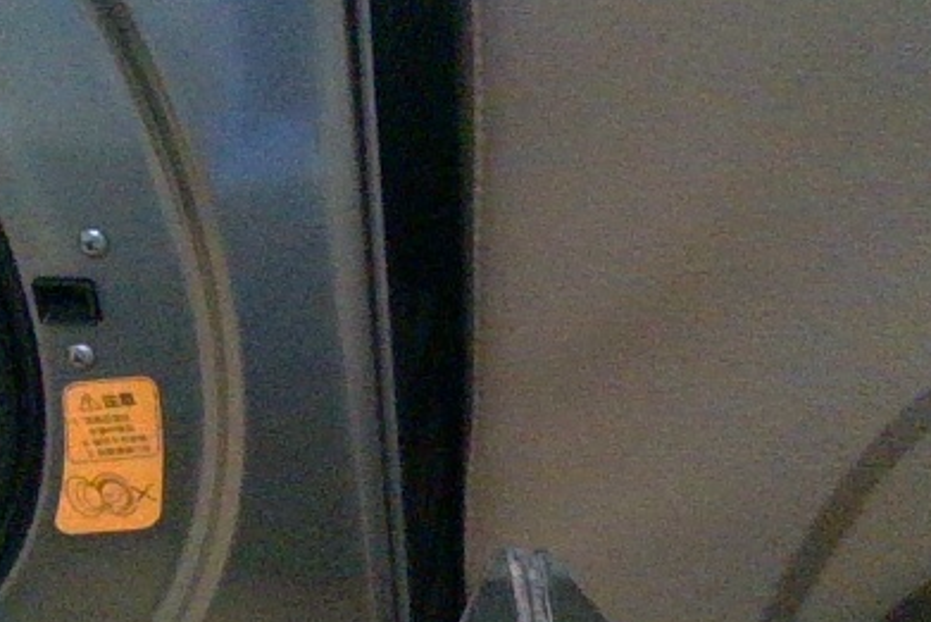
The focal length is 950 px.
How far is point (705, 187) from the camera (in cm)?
25.5
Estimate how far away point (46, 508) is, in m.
0.316
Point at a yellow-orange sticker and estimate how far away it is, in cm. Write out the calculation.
Position in the image: (115, 420)
Opposite edges: (65, 456), (163, 456)
Apparent size = 163 - 65 = 98 px
Real size ≈ 3.2 cm
Distance = focal length × real size / apparent size = 950 × 3.2 / 98 = 31.0 cm
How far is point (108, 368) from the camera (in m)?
0.285
